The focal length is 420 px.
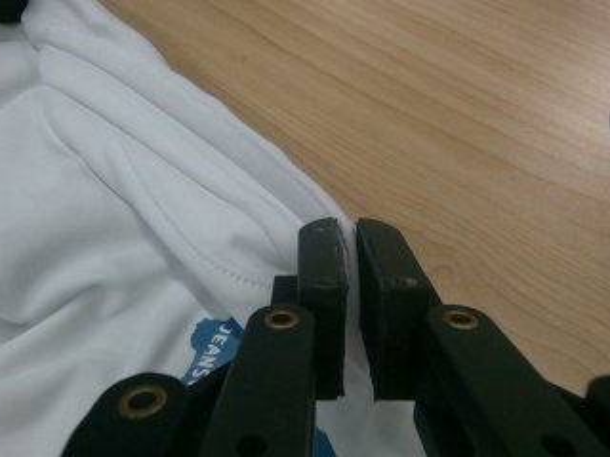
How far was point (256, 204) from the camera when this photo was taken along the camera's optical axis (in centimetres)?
10.9

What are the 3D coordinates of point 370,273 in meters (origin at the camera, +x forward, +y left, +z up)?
(0.084, -0.013, -0.009)

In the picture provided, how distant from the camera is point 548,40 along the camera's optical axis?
173 millimetres

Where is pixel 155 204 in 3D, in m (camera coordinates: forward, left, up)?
(0.119, 0.043, 0.007)

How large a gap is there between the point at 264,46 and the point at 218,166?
0.280 feet

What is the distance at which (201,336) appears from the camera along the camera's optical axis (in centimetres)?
10.8

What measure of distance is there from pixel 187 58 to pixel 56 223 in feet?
0.309

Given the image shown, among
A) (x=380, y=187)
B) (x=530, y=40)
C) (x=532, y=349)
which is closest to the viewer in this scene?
(x=532, y=349)

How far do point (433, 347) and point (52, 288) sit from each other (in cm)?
10.7

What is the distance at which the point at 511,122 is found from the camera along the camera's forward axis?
15.6 cm

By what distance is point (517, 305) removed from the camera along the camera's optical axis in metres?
0.126

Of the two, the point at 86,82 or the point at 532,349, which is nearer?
the point at 532,349

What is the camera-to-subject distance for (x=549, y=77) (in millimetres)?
165

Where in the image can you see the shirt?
[50, 219]

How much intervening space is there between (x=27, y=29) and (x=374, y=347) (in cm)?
18.0

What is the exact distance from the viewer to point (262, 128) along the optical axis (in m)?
0.161

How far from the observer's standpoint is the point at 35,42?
0.537 feet

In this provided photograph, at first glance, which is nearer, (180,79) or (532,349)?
(532,349)
